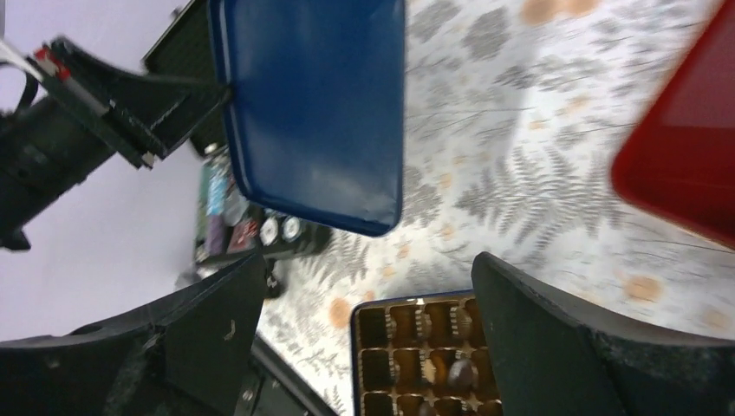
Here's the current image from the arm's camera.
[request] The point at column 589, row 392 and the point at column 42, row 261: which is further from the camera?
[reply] point at column 42, row 261
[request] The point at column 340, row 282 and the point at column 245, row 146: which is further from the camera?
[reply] point at column 340, row 282
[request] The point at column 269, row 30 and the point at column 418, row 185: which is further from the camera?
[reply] point at column 418, row 185
